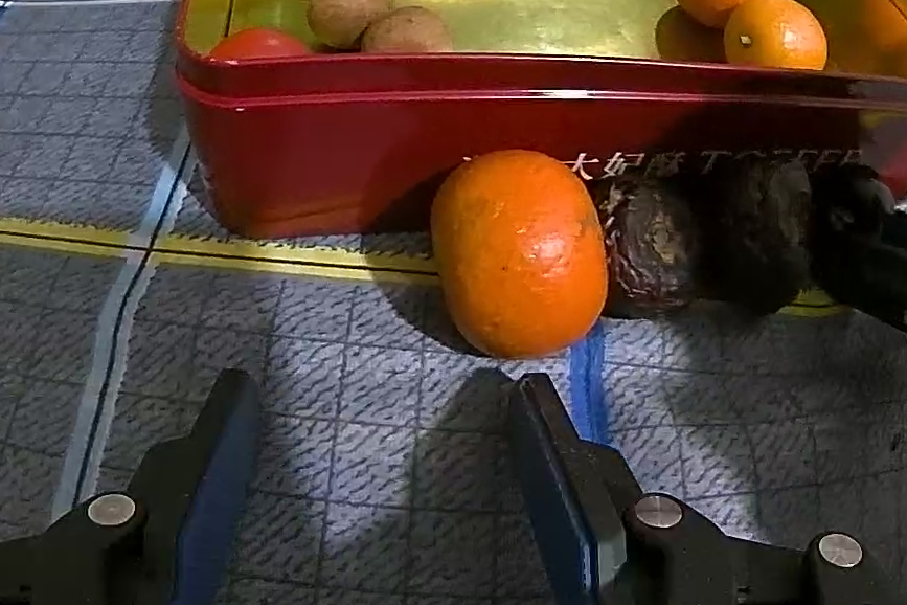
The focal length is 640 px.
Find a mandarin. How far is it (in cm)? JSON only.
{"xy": [514, 221], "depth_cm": 11.2}
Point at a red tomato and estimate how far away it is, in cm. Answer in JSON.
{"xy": [258, 41], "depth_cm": 15.0}
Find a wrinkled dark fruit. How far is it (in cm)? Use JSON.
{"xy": [653, 249], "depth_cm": 12.9}
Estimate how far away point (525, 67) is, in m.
0.119
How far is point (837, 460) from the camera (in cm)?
11.7
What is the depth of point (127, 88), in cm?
18.6
